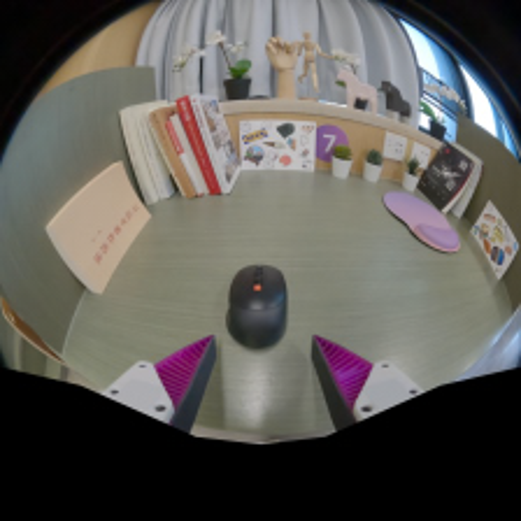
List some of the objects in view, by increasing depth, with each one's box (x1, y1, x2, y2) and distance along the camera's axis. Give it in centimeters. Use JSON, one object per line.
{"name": "black computer mouse", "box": [228, 265, 288, 347], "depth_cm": 20.9}
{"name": "red book", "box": [177, 95, 221, 195], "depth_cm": 31.0}
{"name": "white book", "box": [119, 107, 158, 205], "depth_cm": 32.5}
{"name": "white book", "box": [191, 95, 240, 193], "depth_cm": 34.2}
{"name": "white book", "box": [170, 114, 209, 195], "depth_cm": 37.8}
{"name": "white book", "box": [140, 107, 174, 200], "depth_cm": 40.2}
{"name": "small potted plant", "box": [402, 156, 419, 191], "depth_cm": 45.8}
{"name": "small potted plant", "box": [363, 149, 384, 184], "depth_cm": 46.6}
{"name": "small potted plant", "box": [333, 144, 351, 179], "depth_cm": 46.7}
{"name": "sticker sheet", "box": [240, 121, 316, 172], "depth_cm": 50.1}

